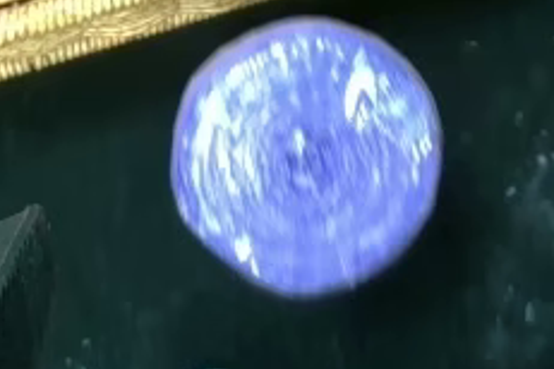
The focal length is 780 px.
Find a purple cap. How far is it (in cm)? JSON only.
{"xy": [305, 154], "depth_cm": 17.8}
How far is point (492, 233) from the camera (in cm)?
29.7
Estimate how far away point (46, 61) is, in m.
0.275
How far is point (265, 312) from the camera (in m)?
0.297
